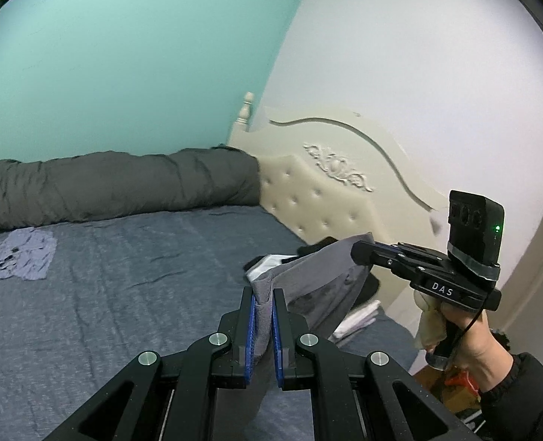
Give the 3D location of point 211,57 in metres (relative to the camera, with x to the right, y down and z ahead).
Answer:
(-0.310, -0.893, 0.994)

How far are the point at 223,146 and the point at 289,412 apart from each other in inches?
50.14

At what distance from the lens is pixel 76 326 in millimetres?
381

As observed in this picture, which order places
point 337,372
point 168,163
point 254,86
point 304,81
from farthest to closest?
point 254,86
point 304,81
point 168,163
point 337,372

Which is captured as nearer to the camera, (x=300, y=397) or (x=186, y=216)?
(x=300, y=397)

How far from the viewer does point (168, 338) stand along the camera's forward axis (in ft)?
1.63

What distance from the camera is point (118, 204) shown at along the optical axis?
779 mm

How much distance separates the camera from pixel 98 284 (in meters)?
0.52

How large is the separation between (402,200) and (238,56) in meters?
1.15

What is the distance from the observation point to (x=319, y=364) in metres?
0.06

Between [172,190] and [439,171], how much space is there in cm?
112.3

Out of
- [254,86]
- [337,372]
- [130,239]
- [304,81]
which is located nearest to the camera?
[337,372]

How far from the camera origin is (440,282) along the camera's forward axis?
0.14m

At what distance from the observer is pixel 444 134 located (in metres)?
0.69

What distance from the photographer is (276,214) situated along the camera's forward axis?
1205 mm

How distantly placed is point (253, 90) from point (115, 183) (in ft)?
3.21

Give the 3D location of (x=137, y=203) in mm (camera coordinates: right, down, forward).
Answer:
(-552, -78, 836)

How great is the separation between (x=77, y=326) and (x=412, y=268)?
2.251ft

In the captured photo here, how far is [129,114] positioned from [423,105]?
134.1 cm

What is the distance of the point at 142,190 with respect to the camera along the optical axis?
0.85m

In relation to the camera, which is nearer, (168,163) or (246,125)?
(168,163)

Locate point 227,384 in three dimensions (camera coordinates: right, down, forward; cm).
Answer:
(-1.4, 5.5, 6.3)

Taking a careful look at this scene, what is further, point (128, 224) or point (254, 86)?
point (254, 86)
